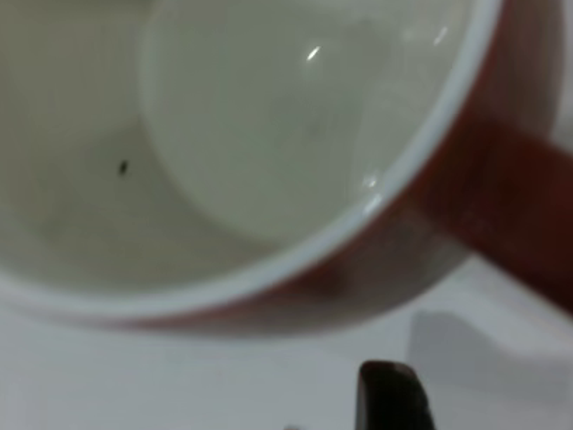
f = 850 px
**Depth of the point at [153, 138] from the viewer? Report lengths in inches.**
Roughly 7.4 in.

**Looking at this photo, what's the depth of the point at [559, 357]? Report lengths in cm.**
Roughly 15.5 cm.

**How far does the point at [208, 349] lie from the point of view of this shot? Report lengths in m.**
0.171 m or so.

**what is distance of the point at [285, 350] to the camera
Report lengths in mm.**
The depth is 167 mm.

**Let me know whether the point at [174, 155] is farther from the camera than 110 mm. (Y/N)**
Y.

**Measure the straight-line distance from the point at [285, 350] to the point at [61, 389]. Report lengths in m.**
I'd say 0.050 m.

